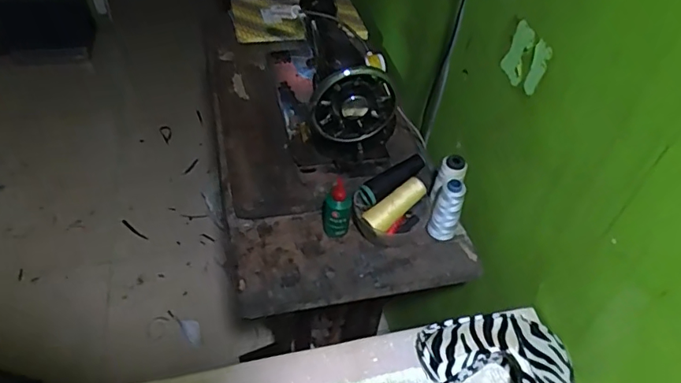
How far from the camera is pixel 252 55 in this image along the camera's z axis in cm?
124.8

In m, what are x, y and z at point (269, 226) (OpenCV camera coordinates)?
(-0.117, 0.058, 0.867)

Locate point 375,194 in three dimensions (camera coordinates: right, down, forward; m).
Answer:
(0.056, 0.004, 0.836)

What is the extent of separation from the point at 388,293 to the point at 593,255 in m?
0.298

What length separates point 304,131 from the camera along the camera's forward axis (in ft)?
3.327

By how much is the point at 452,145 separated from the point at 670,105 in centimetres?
54.2

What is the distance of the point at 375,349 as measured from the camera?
70.8 centimetres

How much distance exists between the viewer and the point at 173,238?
182.8 centimetres

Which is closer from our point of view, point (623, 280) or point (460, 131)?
point (623, 280)

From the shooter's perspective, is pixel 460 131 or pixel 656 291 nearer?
pixel 656 291

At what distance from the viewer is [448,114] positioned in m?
1.016

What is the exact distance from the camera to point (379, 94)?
0.846 m

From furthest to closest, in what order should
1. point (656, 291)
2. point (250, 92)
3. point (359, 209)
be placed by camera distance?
point (250, 92) > point (359, 209) > point (656, 291)

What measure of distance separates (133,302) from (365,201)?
112.7 centimetres

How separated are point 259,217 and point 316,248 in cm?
11.6

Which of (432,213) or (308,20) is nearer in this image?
(432,213)

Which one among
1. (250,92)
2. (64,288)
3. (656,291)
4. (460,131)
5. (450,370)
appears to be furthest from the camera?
(64,288)

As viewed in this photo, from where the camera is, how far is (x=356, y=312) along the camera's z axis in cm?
133.4

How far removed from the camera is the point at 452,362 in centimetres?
65.3

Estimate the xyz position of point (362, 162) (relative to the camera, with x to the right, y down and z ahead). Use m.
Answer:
(0.040, -0.053, 0.953)

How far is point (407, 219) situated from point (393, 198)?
5.4 centimetres

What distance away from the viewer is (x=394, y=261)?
83.5 centimetres

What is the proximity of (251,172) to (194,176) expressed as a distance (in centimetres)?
117.3
